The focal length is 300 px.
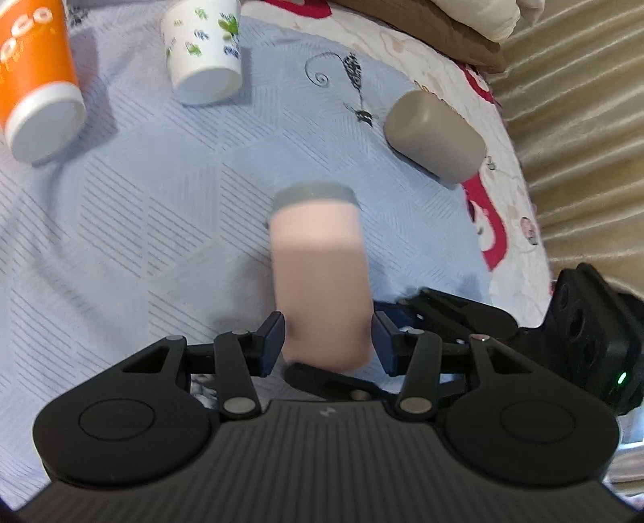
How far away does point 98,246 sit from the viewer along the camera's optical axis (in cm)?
14.5

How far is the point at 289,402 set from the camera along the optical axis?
2.44 inches

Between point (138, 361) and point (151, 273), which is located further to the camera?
point (151, 273)

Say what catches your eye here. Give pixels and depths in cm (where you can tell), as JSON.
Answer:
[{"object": "taupe cup", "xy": [437, 135], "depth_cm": 27.3}, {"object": "blue bedspread", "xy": [141, 201], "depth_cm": 16.7}, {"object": "beige curtain", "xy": [584, 121]}]

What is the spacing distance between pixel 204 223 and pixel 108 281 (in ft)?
0.248

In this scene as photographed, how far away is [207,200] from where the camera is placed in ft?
0.634

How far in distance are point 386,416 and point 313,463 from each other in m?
0.020

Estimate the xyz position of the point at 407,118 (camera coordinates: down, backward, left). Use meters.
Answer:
(-0.130, -0.275, -0.083)

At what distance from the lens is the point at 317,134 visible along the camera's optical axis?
0.856 feet

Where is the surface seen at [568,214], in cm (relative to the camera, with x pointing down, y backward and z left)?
(-10.1, -68.3, -73.6)

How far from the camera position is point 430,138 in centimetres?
27.5

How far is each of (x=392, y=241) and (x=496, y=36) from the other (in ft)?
1.901

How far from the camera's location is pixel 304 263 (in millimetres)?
162

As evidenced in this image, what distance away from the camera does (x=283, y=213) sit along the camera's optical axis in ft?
0.568

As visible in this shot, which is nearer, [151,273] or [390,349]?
[390,349]

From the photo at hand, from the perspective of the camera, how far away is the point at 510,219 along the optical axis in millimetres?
514

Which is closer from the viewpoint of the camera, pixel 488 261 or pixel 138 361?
pixel 138 361

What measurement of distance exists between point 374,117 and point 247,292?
0.237 m
